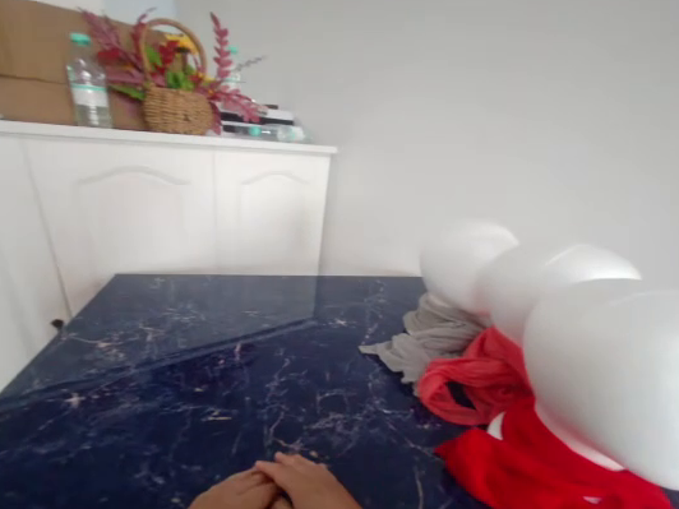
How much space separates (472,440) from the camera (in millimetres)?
419

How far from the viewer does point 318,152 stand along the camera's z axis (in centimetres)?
125.1

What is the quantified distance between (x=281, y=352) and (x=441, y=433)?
289 millimetres

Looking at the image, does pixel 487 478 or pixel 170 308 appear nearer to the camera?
pixel 487 478

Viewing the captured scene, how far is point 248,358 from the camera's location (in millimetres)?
612

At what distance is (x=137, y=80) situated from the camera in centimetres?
91.2

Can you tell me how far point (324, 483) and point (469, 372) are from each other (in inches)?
11.41

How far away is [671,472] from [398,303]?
0.632m

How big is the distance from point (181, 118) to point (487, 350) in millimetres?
882

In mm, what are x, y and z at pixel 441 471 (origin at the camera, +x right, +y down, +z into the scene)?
(112, 317, 413)

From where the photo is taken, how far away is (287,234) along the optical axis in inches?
51.96

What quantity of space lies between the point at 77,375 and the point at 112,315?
23.1cm

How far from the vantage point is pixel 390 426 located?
47.9 cm

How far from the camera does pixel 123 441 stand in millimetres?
410

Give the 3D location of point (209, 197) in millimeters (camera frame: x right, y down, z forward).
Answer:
(-345, -195, 1069)

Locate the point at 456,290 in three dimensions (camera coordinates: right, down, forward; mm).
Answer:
(189, 80, 656)

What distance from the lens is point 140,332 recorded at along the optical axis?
0.667m

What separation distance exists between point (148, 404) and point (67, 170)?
2.172ft

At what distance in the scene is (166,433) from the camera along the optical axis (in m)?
0.428
